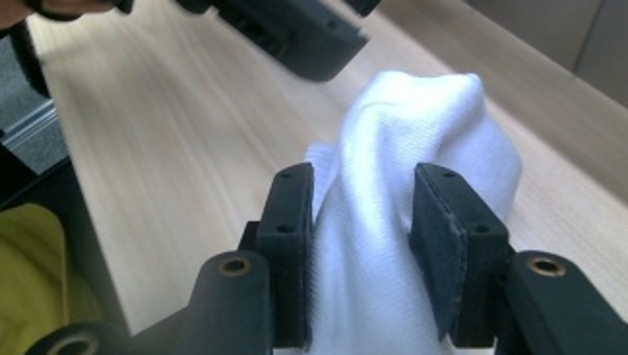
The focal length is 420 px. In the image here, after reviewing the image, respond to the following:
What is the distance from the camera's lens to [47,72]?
0.855 feet

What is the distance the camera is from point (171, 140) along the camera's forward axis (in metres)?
0.21

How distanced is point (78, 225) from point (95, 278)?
6.0 cm

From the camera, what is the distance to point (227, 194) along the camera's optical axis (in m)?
0.19

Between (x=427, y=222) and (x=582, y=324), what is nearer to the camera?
(x=582, y=324)

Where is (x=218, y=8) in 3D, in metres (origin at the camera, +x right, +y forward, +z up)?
(-0.028, 0.122, 0.049)

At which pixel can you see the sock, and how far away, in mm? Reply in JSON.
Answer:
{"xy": [421, 123], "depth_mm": 112}

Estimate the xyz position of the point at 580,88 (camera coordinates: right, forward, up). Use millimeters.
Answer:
(110, 169, 37)

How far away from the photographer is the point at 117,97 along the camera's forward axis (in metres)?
0.24

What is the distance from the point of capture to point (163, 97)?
0.23m

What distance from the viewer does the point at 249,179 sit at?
191 mm

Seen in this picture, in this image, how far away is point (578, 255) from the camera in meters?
0.14

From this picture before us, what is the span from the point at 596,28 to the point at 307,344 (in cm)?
14.7

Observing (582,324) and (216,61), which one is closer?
(582,324)

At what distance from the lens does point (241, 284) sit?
0.215 ft

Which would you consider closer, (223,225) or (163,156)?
(223,225)

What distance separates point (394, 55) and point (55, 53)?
21.3 cm

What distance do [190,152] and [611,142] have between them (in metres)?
0.18
